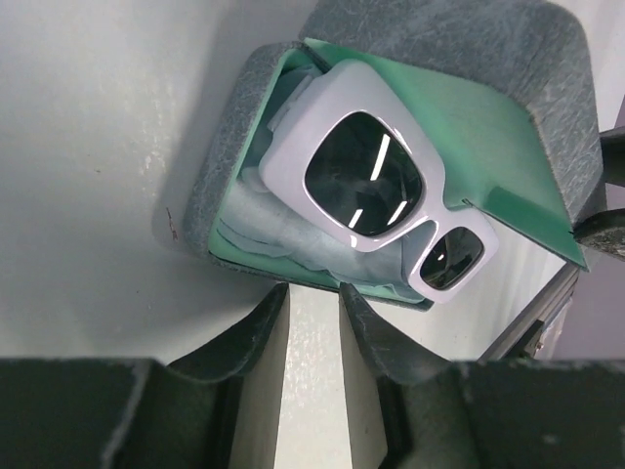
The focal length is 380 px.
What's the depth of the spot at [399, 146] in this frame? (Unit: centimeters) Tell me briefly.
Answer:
The estimated depth of the spot at [399, 146] from the camera is 11.8 centimeters.
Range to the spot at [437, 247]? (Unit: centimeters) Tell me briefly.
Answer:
The range from the camera to the spot at [437, 247] is 16.0 centimeters.
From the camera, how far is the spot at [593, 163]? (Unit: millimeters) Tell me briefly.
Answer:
Looking through the camera, the spot at [593, 163] is about 93 millimeters away.
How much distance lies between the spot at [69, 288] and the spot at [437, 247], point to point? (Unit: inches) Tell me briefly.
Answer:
Taking depth into account, the spot at [69, 288] and the spot at [437, 247] are 5.2 inches apart.
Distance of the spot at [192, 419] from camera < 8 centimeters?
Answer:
yes
